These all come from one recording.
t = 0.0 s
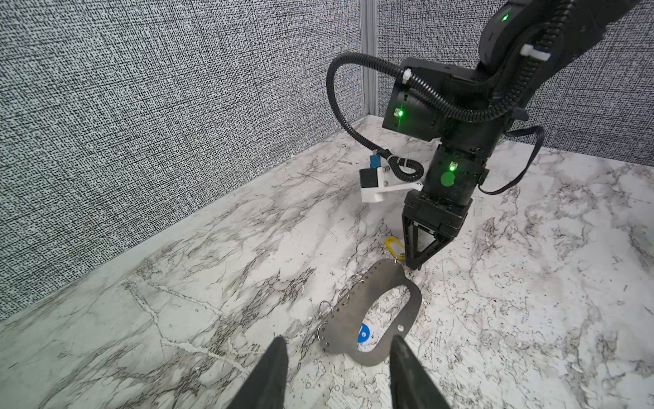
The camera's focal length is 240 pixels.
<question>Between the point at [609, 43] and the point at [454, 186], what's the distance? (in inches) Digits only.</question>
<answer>20.7</answer>
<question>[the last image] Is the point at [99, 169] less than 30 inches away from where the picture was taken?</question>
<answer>yep</answer>
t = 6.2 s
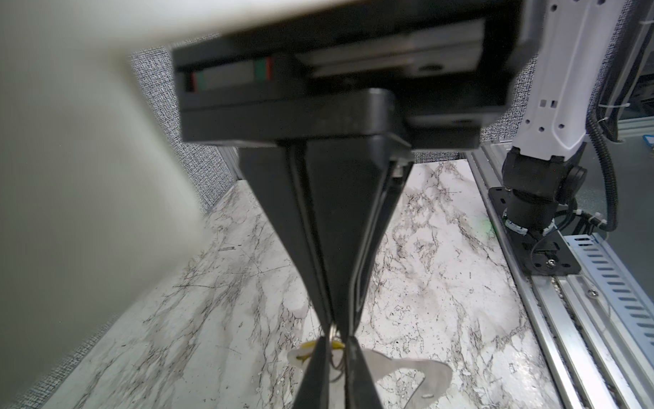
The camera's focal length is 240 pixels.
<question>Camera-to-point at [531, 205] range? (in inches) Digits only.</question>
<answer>14.0</answer>
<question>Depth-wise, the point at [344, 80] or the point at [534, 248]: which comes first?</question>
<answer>point at [344, 80]</answer>
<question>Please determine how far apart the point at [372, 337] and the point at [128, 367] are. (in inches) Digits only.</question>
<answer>15.8</answer>
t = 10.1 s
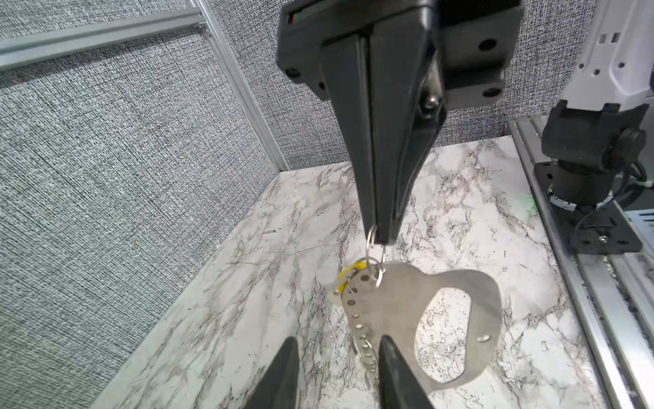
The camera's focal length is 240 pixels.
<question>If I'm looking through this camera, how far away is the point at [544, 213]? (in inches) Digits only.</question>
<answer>14.4</answer>
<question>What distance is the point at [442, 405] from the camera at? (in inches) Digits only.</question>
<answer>9.7</answer>
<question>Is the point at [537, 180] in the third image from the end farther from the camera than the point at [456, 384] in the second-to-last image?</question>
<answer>yep</answer>
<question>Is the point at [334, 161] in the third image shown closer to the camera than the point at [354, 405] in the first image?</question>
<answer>nope</answer>
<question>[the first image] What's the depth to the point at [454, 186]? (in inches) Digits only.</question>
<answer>10.3</answer>
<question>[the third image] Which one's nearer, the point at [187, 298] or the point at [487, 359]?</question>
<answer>point at [487, 359]</answer>
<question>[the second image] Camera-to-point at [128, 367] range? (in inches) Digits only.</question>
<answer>15.5</answer>
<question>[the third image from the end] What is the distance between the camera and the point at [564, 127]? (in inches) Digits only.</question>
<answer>21.8</answer>
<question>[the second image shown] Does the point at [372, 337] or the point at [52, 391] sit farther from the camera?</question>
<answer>point at [52, 391]</answer>
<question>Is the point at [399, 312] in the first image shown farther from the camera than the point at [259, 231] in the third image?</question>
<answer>nope</answer>
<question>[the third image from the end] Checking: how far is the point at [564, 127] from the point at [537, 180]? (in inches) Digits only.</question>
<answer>8.9</answer>
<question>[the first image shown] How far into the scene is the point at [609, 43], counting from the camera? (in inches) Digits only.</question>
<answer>17.9</answer>
